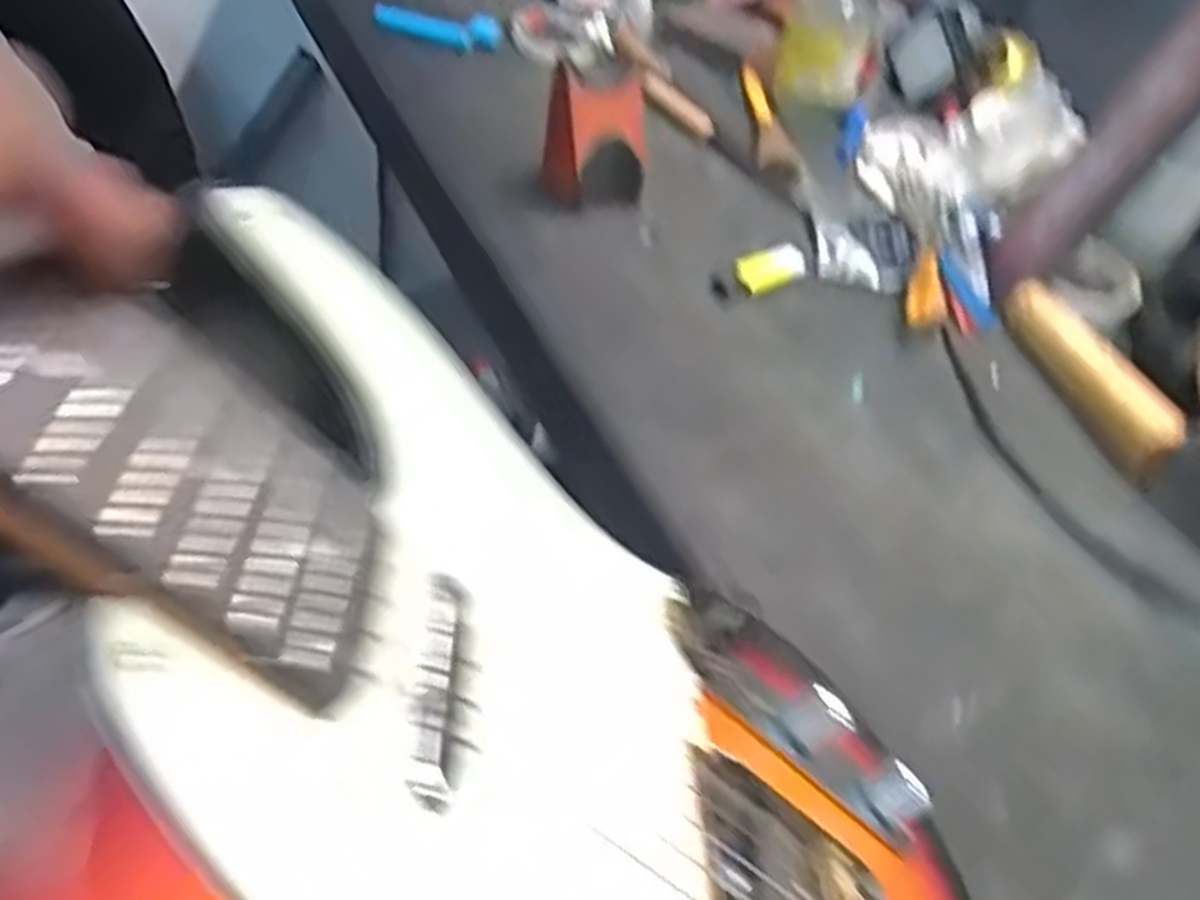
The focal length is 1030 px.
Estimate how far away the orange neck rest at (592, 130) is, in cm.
78.5
